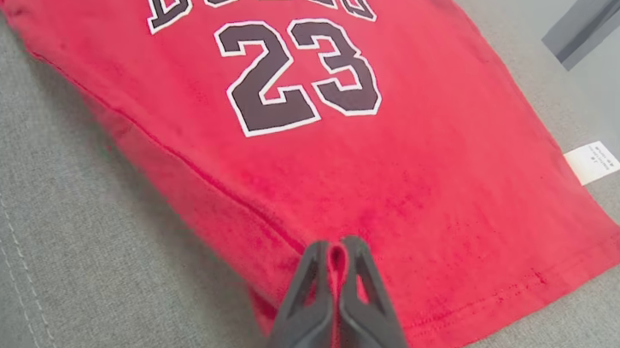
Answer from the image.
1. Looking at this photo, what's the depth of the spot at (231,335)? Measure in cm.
Approximately 16.4 centimeters.
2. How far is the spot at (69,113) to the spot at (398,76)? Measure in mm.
About 176 millimeters, straight-line.
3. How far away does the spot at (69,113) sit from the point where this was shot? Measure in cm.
Maybe 20.1 centimeters.
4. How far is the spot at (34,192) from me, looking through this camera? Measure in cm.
Somewhere near 18.5 centimeters.
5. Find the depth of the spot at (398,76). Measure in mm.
About 259 millimeters.
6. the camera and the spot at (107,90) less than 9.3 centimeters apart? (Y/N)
N.
